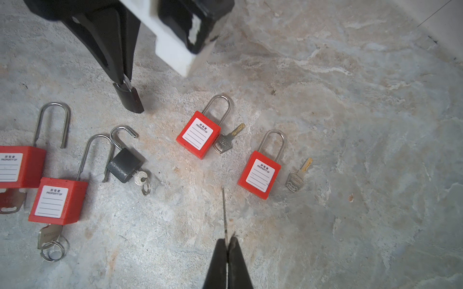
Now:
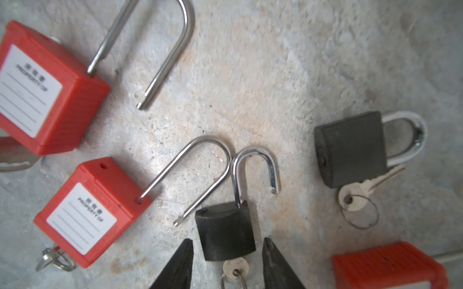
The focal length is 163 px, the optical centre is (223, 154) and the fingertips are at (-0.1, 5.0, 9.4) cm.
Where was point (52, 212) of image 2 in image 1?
[36, 208]
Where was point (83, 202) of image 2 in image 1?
[49, 192]
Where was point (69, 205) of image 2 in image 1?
[43, 198]
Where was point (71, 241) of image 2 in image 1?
[50, 215]
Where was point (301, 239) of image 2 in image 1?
[162, 147]
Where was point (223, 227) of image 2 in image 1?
[118, 160]
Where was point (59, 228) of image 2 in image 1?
[42, 213]
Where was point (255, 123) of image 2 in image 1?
[112, 121]
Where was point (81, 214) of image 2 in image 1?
[50, 198]
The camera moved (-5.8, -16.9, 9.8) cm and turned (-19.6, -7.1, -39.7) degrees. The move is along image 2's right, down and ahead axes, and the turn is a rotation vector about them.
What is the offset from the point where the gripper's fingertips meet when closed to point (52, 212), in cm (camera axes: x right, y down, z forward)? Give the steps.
Match in image 1: (36, 208)
Lens distortion: small
Corrected for the turn = (36, 208) rotated by (19.6, 7.1, 39.7) degrees = (91, 35)
Parallax in y = 35 - 212 = -177 px
Pixels from centre = 35 - 154 = -119 px
Depth = (focal length * move down - pixels from centre * move ahead) / parallax = (163 * (-16.9) - (-119) * 9.8) / (-177) = (-2754.7 - (-1166.2)) / (-177) = -1588.5 / (-177) = 9.0 cm
Right of the camera ~ -9.5 cm
Down from the camera ~ 2.9 cm
Offset = (right, down, depth) - fingertips = (-9.5, 2.9, 9.0) - (-0.1, 5.0, 9.4) = (-9.4, -2.1, -0.4) cm
If I closed now, would that point be between the fingertips? no
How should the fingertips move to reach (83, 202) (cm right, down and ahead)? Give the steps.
Match in image 1: (49, 192)
Lens distortion: small
Corrected for the turn = (49, 192) rotated by (19.6, 7.1, 39.7) degrees = (106, 28)
Parallax in y = 28 - 202 = -174 px
Pixels from centre = 28 - 154 = -126 px
Depth = (focal length * move down - pixels from centre * move ahead) / parallax = (163 * (-16.9) - (-126) * 9.8) / (-174) = (-2754.7 - (-1234.8)) / (-174) = -1519.9 / (-174) = 8.7 cm
Right of the camera ~ -7.5 cm
Down from the camera ~ 2.4 cm
Offset = (right, down, depth) - fingertips = (-7.5, 2.4, 8.7) - (-0.1, 5.0, 9.4) = (-7.4, -2.6, -0.7) cm
If I closed now, would that point be between the fingertips? no
